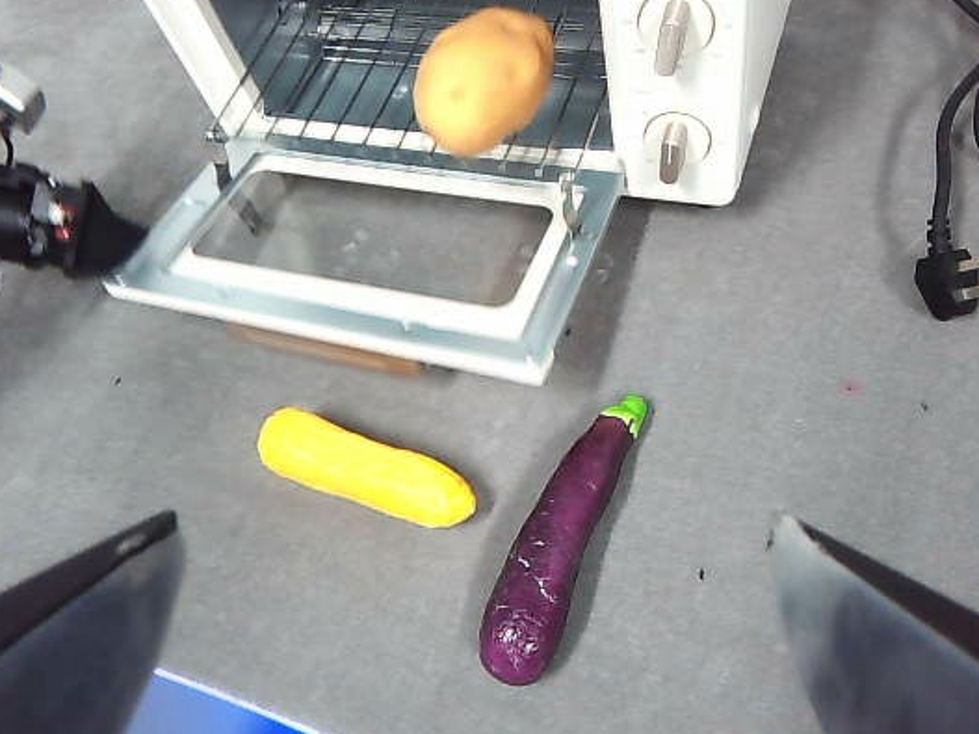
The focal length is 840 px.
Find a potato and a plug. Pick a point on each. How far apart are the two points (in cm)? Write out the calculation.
Potato: pixel (485, 80), depth: about 44.1 cm
Plug: pixel (959, 275), depth: about 44.0 cm
Gap across the image: about 26.8 cm
Depth gap = 44.1 - 44.0 = 0.1 cm
Distance = sqrt(gap across the image^2 + depth gap^2) = sqrt(26.8^2 + 0.1^2) = 26.8 cm
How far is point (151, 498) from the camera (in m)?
0.499
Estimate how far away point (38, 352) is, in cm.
57.9
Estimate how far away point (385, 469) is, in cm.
44.0
